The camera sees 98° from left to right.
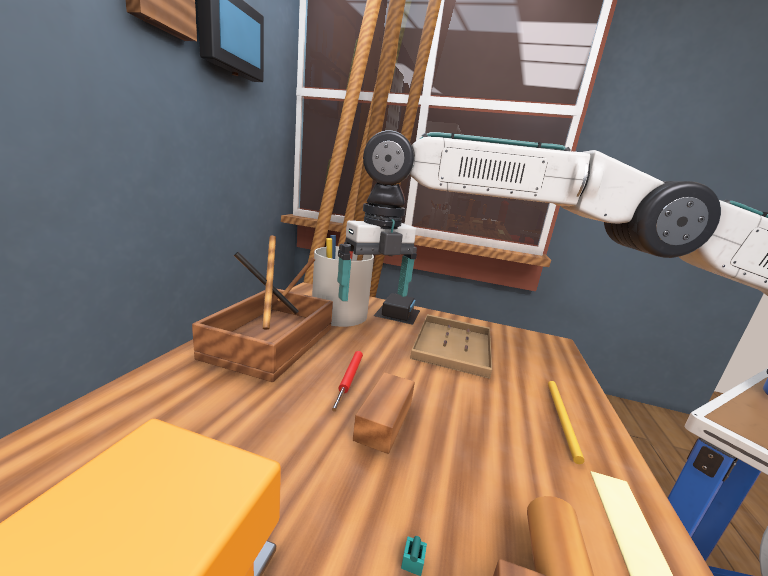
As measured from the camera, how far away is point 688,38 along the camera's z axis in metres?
1.57

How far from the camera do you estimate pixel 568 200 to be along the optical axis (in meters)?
0.50

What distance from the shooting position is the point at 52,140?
97.7cm

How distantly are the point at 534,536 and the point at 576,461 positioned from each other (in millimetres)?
230

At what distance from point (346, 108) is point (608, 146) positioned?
139.6 cm

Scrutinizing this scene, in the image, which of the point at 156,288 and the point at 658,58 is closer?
the point at 156,288

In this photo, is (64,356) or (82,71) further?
(64,356)

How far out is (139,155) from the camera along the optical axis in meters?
1.23

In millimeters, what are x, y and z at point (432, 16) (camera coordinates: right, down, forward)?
(218, -1220, 1494)

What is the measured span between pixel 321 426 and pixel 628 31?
2237mm

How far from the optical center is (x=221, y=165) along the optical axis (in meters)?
1.62

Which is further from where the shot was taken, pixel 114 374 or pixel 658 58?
pixel 658 58

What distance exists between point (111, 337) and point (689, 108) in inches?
109.32

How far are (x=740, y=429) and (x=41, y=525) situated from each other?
0.80 m

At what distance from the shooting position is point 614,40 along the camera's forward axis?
164.2 cm

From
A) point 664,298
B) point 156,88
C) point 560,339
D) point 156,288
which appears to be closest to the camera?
point 560,339

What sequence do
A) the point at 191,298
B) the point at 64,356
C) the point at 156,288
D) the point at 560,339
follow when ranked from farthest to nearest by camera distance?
the point at 191,298 → the point at 156,288 → the point at 64,356 → the point at 560,339

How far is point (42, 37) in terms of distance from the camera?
2.994ft

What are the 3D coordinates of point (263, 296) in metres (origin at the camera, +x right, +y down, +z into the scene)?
(-0.303, 0.021, 0.837)

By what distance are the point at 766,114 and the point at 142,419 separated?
103.06 inches

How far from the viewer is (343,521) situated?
39.3 cm

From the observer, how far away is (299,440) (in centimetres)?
50.1

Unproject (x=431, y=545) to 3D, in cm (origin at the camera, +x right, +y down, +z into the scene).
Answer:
(5.4, 29.3, 37.9)
